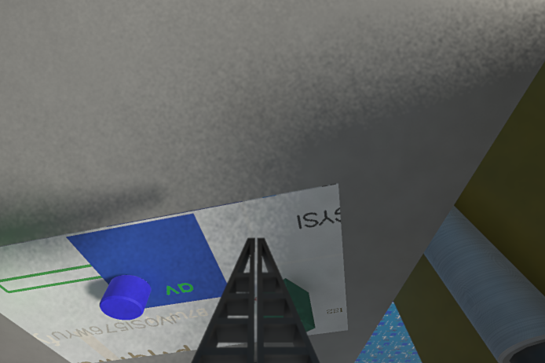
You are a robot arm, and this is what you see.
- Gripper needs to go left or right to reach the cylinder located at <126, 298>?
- Pretty sure it's left.
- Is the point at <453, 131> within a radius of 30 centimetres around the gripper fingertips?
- yes
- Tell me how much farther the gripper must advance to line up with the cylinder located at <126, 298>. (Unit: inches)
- Estimated 1.6 inches.
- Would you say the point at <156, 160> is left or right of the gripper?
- Looks like left.
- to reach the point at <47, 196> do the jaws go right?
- no
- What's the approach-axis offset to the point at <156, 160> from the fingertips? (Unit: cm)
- Around 6.5 centimetres forward.
